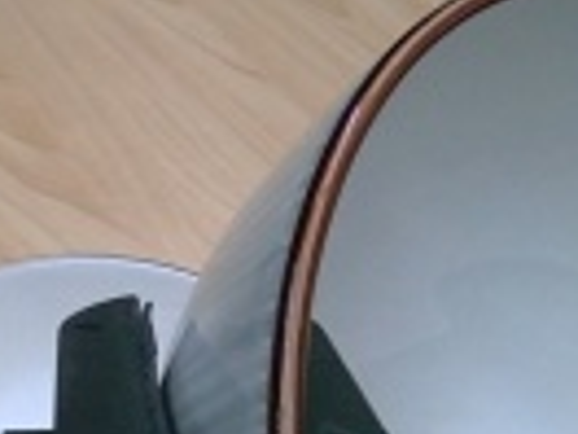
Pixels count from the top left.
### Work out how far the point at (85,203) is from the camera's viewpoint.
35.5 centimetres.

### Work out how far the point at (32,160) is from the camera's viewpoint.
36.9 centimetres.

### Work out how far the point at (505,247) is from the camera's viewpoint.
13.4 centimetres.

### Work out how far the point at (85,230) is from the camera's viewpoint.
34.6 centimetres.

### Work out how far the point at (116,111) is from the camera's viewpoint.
39.6 centimetres.

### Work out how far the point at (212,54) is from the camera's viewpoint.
43.3 centimetres.

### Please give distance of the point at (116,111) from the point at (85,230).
7.0 centimetres.

